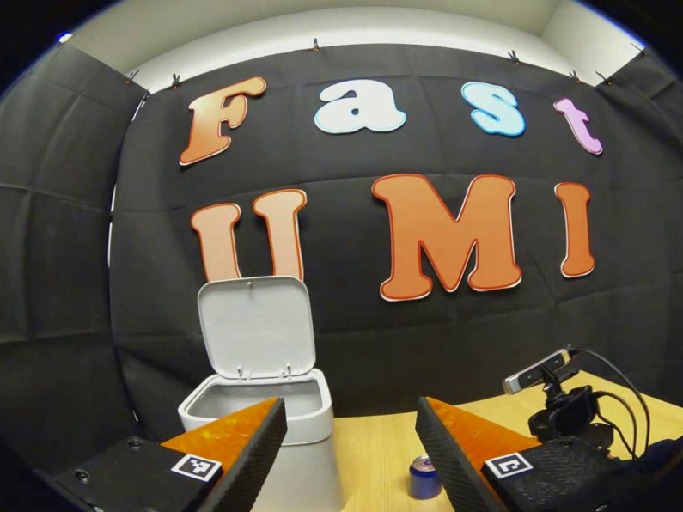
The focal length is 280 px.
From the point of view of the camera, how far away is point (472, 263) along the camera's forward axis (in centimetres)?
60.8

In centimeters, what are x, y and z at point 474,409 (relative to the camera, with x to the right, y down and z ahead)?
(39.0, 50.3, 61.6)

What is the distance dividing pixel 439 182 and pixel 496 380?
0.647 m

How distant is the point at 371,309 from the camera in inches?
24.74

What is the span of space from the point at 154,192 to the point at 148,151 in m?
0.192

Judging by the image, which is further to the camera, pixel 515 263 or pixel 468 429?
pixel 515 263

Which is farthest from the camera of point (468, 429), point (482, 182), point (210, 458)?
point (482, 182)

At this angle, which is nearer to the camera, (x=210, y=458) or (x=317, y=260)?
(x=210, y=458)

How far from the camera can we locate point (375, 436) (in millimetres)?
579

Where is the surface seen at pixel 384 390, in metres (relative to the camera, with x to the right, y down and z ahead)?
(0.115, 0.409, 0.651)

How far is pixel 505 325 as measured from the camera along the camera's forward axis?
24.30 inches

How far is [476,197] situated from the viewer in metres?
0.602

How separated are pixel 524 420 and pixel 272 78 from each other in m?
1.359

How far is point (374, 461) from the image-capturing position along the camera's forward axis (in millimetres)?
470

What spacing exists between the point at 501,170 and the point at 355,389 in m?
0.772

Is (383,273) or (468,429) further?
(383,273)

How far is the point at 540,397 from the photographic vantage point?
1.847ft

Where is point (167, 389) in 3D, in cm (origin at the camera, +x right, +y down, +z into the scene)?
(-55.1, 46.0, 63.4)

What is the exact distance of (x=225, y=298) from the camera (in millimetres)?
456

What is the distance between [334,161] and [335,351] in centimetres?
53.5

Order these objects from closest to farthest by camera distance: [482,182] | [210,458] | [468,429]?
1. [210,458]
2. [468,429]
3. [482,182]

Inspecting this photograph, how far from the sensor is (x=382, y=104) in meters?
0.642

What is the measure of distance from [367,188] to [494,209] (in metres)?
0.322
